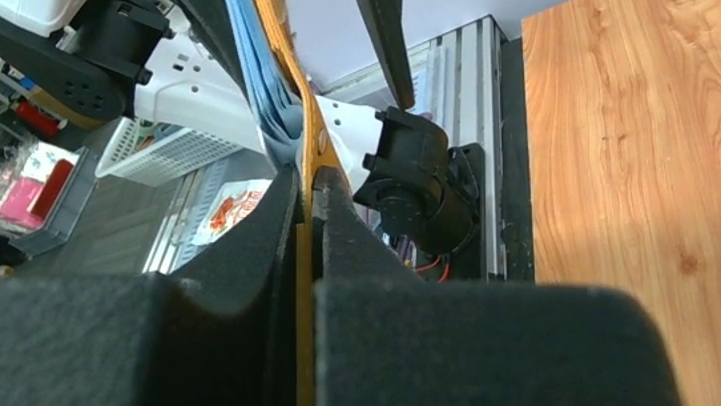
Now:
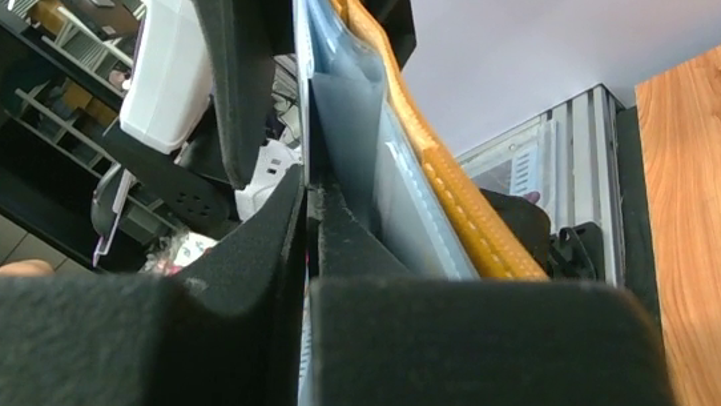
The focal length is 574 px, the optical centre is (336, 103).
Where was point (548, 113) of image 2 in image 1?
[438, 39]
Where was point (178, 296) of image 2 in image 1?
on the gripper
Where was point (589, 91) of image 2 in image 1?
[479, 21]
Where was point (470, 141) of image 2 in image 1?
[360, 61]
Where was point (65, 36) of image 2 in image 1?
out of view
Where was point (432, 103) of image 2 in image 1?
[328, 20]
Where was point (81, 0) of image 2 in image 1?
out of view
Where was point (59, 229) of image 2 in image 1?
out of view
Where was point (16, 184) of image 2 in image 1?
out of view
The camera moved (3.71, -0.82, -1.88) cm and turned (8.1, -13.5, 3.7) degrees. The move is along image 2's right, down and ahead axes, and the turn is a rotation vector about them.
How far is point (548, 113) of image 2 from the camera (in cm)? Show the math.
Same point in image 1: (438, 39)
Lens distortion: small
Corrected for the turn = (438, 39) rotated by (-8.1, 13.5, -3.7) degrees = (583, 108)
Disparity in x = 583 - 548 = 35 px
Pixels from centre = 583 - 336 = 247 px
Depth = (focal length * move right - pixels from centre * move ahead) / disparity = (574 * 3.71 - 247 * (-1.88)) / 35 = (2129.54 - (-464.36)) / 35 = 2593.9 / 35 = 74.1 cm
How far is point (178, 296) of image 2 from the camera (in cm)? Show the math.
Same point in image 1: it moves with the camera, so can't triangulate
Depth by eye ~ 3.8 cm
